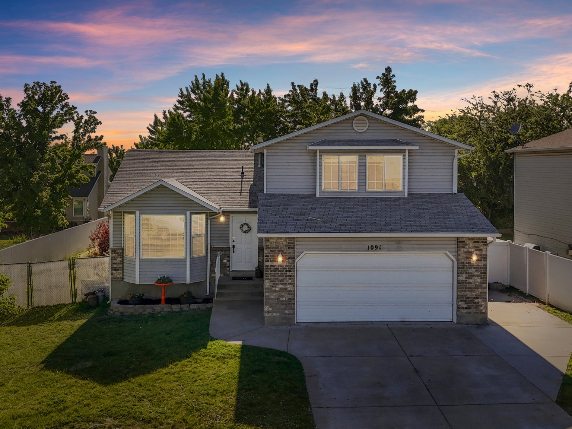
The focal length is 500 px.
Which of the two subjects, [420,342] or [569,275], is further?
[569,275]

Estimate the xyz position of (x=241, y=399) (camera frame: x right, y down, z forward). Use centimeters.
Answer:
(-88, 362, 978)

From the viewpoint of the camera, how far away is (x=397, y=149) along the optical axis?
16.4 meters

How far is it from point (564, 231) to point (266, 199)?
13516 mm

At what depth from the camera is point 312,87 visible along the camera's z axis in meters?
43.4

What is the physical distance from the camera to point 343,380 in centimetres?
1069

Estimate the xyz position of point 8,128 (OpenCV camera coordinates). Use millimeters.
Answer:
(-15281, -4719, 27376)

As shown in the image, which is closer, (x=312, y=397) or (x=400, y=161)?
(x=312, y=397)

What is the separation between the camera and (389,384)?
1045 centimetres

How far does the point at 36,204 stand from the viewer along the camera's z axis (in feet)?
88.9

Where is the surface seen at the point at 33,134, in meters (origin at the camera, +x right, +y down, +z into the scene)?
(-13.84, -4.40, 27.33)

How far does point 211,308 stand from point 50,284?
569cm

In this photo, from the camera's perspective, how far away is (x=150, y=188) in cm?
1654

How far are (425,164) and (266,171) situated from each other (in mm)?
5386

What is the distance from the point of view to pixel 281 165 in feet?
55.1

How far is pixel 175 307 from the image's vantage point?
16.6 m

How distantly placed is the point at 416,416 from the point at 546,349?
212 inches

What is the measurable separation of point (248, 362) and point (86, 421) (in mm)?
3895

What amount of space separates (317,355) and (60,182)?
2146 cm

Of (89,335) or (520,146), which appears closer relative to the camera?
(89,335)

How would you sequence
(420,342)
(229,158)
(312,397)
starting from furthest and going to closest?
(229,158), (420,342), (312,397)

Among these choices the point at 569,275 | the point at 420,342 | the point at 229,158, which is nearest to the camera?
the point at 420,342

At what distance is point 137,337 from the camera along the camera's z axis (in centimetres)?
1370
